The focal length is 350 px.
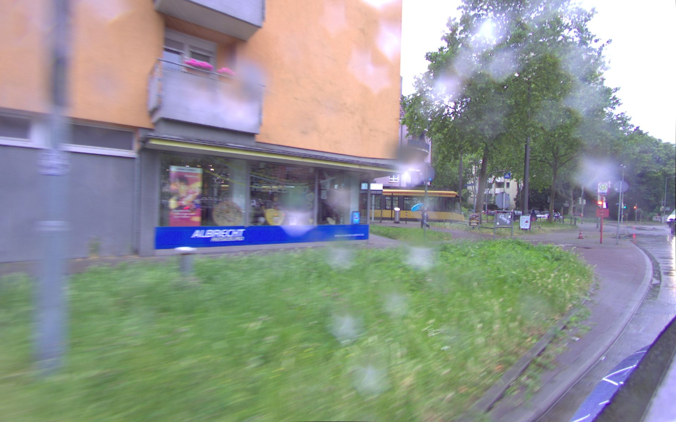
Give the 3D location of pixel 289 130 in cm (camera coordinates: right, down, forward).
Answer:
(-138, -232, 1108)

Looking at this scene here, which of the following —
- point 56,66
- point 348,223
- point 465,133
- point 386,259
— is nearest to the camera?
point 56,66

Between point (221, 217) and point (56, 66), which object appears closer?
point (56, 66)

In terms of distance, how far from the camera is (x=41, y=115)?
771 centimetres

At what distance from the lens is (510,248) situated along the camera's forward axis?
9828 millimetres

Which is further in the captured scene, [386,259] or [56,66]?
[386,259]

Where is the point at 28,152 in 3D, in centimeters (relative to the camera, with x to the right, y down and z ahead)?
(-641, -110, 734)

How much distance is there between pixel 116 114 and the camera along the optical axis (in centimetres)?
825

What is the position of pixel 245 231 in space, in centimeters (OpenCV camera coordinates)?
(-252, 70, 1008)

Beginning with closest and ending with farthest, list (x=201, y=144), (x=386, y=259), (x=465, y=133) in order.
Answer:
(x=386, y=259) < (x=201, y=144) < (x=465, y=133)

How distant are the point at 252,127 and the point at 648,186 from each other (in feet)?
267

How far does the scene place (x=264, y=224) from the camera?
39.9 ft

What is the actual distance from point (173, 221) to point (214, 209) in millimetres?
1101

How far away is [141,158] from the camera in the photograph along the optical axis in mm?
8535

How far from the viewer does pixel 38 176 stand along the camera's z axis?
24.5 ft

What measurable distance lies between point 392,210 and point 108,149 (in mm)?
24889

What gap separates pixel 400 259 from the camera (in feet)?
22.6

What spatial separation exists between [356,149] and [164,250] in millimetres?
7150

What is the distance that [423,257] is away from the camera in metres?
8.24

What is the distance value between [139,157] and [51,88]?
663 cm

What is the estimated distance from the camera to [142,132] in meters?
8.57

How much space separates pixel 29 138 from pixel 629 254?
18346 millimetres

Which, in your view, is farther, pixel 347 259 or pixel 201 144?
pixel 201 144
